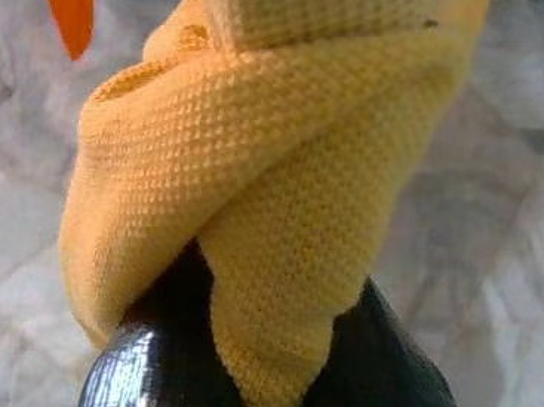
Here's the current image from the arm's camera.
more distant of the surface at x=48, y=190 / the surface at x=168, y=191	The surface at x=48, y=190
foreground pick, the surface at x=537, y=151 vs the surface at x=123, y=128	The surface at x=123, y=128
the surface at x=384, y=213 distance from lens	6cm
